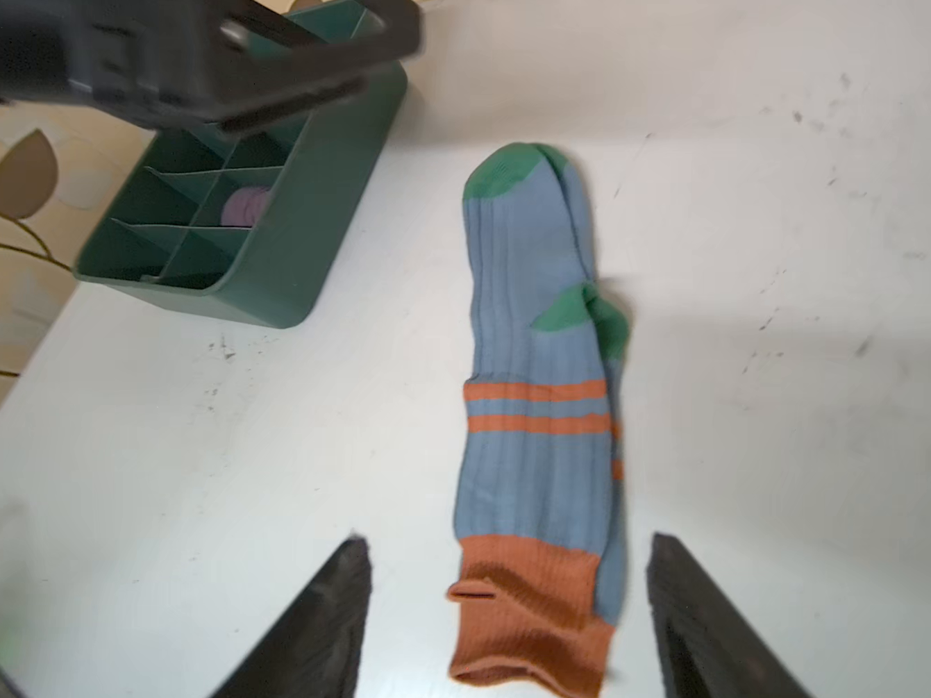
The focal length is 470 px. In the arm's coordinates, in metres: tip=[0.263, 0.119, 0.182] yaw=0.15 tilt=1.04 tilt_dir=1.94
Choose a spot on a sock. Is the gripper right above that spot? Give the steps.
Sock: pixel (536, 517)
Where the gripper would land: (625, 580)
Error right in the image ≈ -0.043 m
Error up in the image ≈ 0.029 m
Image right, in the arm's axes = (cos(yaw), sin(yaw)) = (cos(0.15), sin(0.15)) = (0.989, 0.149)
Image up, in the arm's axes = (-sin(yaw), cos(yaw)) = (-0.149, 0.989)
Move = error right × image right + error up × image up = -0.043 × (0.989, 0.149) + 0.029 × (-0.149, 0.989) = (-0.047, 0.022) m
Goal = tip + move = (0.263, 0.119) + (-0.047, 0.022) = (0.216, 0.141) m
Distance to move = √((-0.047)² + 0.022²) = 0.052 m
Lined up (within 0.02 m)? 0.052 ≥ 0.02, so no
